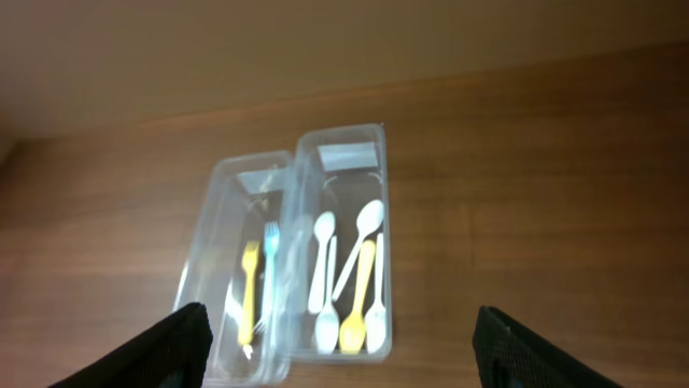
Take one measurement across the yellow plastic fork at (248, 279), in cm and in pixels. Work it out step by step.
Real size: about 15.6 cm
Opposite edges: (244, 344), (251, 242)
Apparent size = sqrt((251 - 244)^2 + (344 - 242)^2) = 102 px
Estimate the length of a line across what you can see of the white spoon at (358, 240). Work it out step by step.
Real size: about 15.7 cm
Opposite edges: (333, 291), (379, 199)
Apparent size = sqrt((379 - 333)^2 + (291 - 199)^2) = 103 px
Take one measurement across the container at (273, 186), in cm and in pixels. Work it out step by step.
Real size: about 27.7 cm
Opposite edges: (188, 260), (388, 251)
Apparent size = sqrt((388 - 188)^2 + (260 - 251)^2) = 200 px
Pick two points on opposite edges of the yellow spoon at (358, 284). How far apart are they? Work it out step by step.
Real size: about 14.7 cm
Opposite edges: (350, 352), (363, 243)
Apparent size = sqrt((363 - 350)^2 + (352 - 243)^2) = 110 px
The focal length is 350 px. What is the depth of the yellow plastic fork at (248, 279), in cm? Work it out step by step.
Depth = focal length * real size / apparent size = 350 * 15.6 / 102 = 53.5 cm
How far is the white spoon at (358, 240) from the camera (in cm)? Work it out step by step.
Depth = focal length * real size / apparent size = 350 * 15.7 / 103 = 53.3 cm
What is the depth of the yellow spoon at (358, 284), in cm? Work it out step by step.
Depth = focal length * real size / apparent size = 350 * 14.7 / 110 = 46.8 cm
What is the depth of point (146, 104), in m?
0.787
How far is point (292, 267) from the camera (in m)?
0.489
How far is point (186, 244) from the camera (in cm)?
60.4
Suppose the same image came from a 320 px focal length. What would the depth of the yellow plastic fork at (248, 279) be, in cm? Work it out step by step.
Depth = focal length * real size / apparent size = 320 * 15.6 / 102 = 48.9 cm
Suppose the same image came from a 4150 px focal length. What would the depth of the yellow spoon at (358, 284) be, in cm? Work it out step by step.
Depth = focal length * real size / apparent size = 4150 * 14.7 / 110 = 554.6 cm
